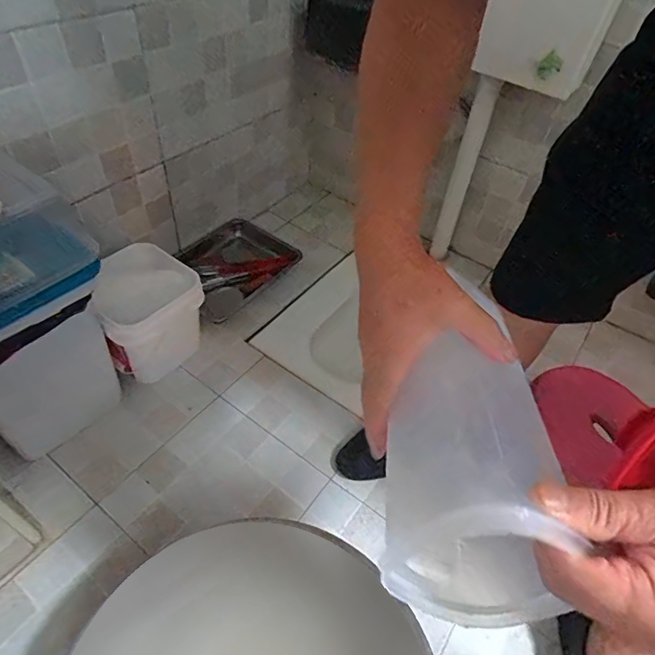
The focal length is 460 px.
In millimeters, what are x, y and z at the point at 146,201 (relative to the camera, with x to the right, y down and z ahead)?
(-440, -306, 1115)

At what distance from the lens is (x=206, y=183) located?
1.25 meters

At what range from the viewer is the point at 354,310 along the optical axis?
1.18 metres

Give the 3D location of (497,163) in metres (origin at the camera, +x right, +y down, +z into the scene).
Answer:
(0.417, -0.404, 1.125)

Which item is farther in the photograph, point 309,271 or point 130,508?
point 309,271

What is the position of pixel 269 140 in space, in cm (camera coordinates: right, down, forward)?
(-17.2, -55.9, 136.7)

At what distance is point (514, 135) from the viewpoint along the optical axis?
109.3 cm

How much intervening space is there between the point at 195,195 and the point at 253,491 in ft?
2.64

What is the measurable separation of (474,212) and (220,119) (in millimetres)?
680

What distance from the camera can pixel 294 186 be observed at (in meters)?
1.56

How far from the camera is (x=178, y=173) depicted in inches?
44.93

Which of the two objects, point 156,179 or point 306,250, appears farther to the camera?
point 306,250

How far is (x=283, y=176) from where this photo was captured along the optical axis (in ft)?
4.99

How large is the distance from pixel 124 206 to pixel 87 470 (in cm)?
60.0

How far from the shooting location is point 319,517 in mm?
834

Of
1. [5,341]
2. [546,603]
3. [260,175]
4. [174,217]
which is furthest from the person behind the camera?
[260,175]

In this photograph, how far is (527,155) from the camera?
44.28 inches

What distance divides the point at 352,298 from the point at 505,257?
0.62m

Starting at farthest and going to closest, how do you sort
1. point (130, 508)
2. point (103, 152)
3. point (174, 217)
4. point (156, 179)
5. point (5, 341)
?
1. point (174, 217)
2. point (156, 179)
3. point (103, 152)
4. point (130, 508)
5. point (5, 341)

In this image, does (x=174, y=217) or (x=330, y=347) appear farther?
(x=174, y=217)

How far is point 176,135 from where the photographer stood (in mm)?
1057

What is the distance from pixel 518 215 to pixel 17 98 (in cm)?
109.6

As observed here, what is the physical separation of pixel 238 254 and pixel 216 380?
402 millimetres
